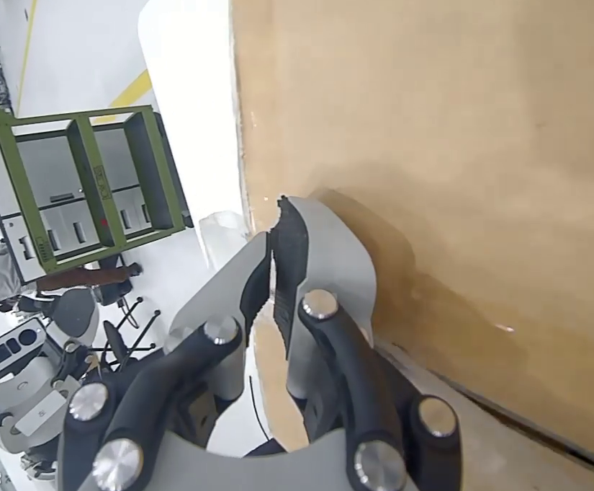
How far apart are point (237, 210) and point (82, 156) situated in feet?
4.550

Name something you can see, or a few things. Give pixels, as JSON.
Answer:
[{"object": "cardboard", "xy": [501, 114]}, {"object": "film", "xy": [218, 231]}]

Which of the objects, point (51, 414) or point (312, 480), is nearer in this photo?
point (312, 480)

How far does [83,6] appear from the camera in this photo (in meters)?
1.887

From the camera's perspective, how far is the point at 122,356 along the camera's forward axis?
2563mm

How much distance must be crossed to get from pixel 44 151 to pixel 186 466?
190.2 centimetres

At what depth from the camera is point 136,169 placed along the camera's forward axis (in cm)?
170.5

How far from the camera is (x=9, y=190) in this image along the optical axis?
1436 mm

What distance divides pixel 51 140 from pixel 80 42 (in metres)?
1.113

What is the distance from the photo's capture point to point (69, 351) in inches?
10.94

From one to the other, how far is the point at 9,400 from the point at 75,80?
288.3 centimetres

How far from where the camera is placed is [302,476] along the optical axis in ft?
0.234

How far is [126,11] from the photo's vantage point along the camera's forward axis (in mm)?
1567

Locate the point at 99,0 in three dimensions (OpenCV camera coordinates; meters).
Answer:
(-1.129, -1.388, 1.727)

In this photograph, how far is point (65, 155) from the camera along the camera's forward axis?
153.1cm

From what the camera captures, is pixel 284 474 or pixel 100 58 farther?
pixel 100 58

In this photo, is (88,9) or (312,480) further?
(88,9)

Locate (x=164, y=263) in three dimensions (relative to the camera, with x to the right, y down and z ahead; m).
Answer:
(-0.949, 0.132, 2.304)
